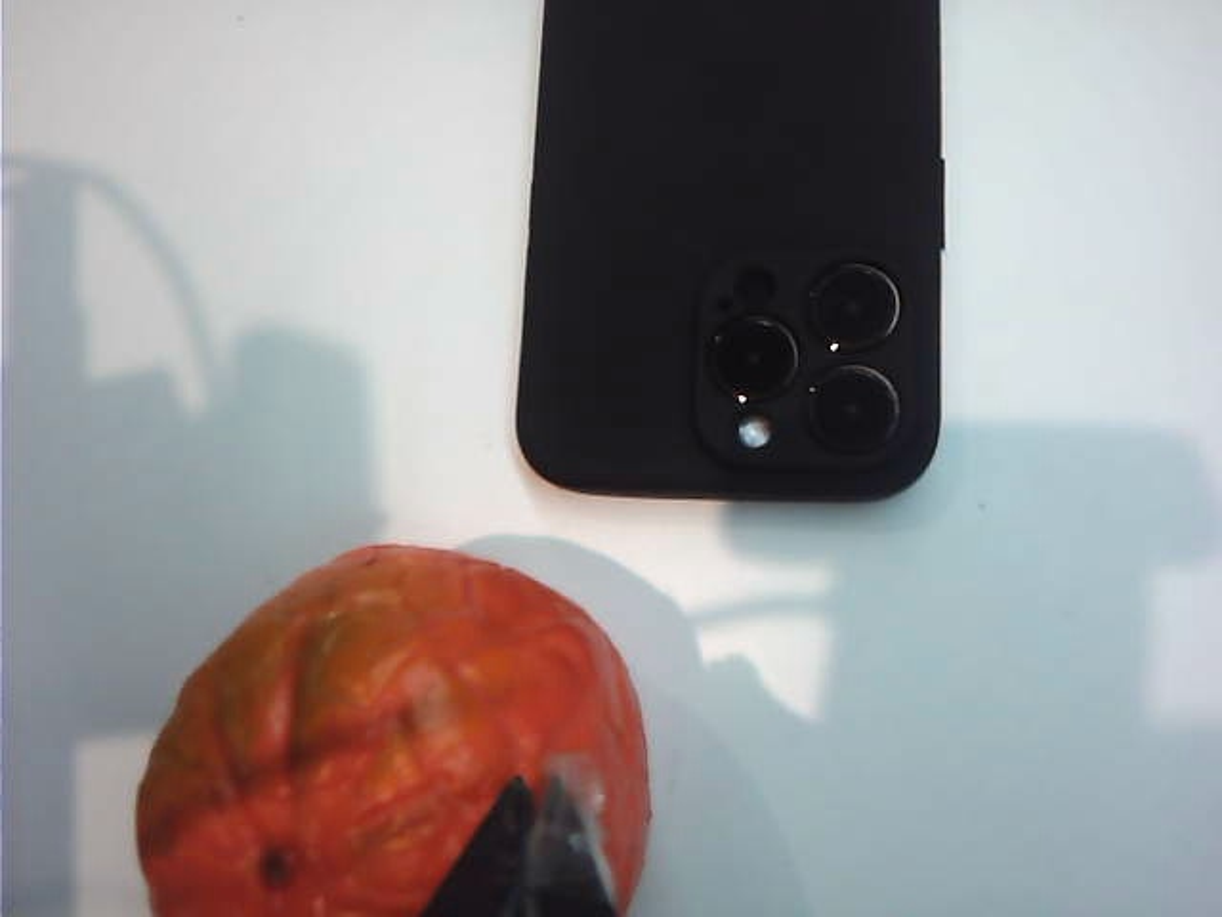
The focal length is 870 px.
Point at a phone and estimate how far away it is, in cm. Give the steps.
Pixel: (736, 253)
Edges: (529, 242), (939, 251)
Span in pixels = √((939 − 529)² + (251 − 242)²) = 410 px
Real span ≈ 7.9 cm
Distance = focal length × real span ÷ span in pixels = 870 × 7.9 ÷ 410 = 16.8 cm
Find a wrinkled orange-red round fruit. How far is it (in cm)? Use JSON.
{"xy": [340, 746], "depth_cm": 10.4}
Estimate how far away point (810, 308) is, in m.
0.159
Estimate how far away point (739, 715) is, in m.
0.161
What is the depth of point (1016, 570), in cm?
15.4
